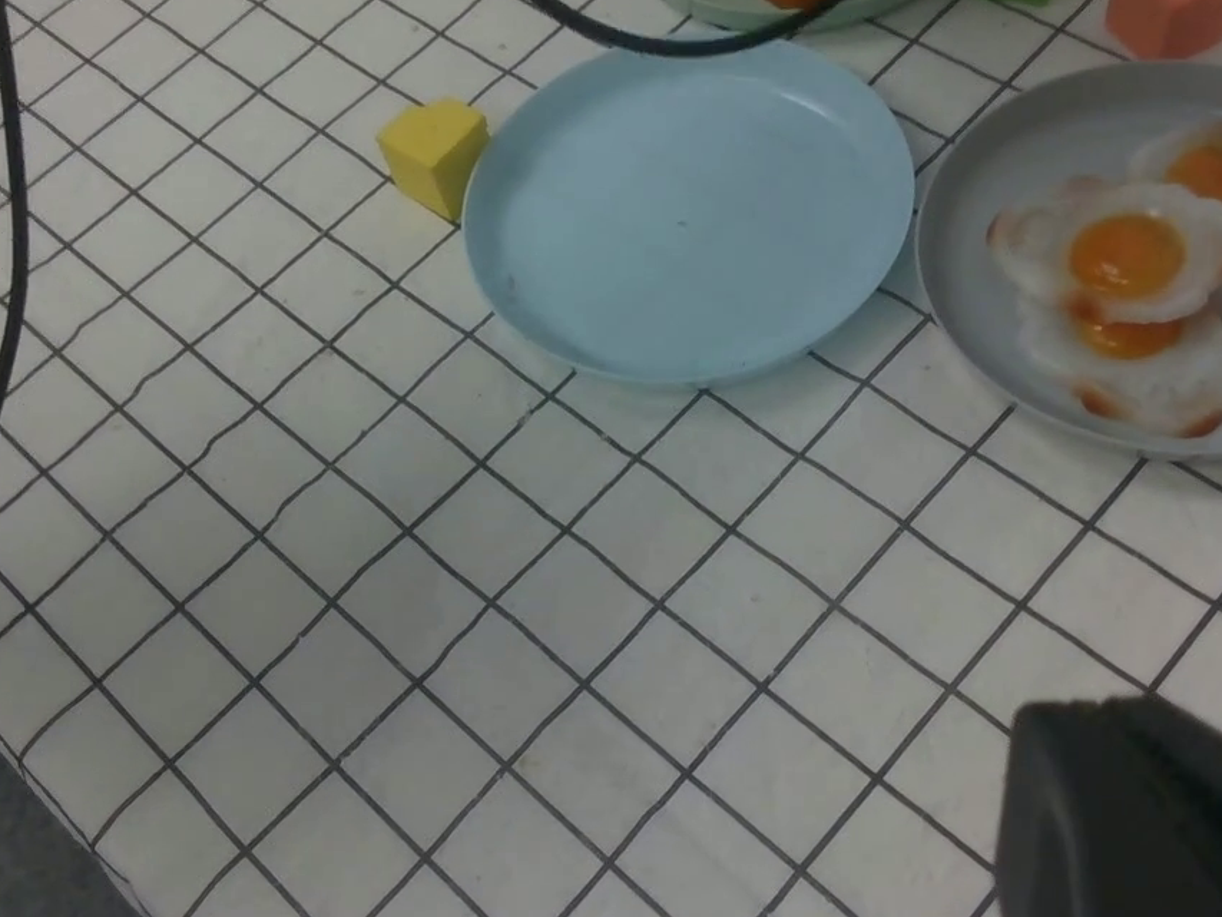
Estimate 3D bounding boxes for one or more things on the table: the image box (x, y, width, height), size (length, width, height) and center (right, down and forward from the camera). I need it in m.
yellow block: [377, 99, 112, 123]; [0.039, 0.038, 0.035]; [-0.076, -0.132, 0.578] m

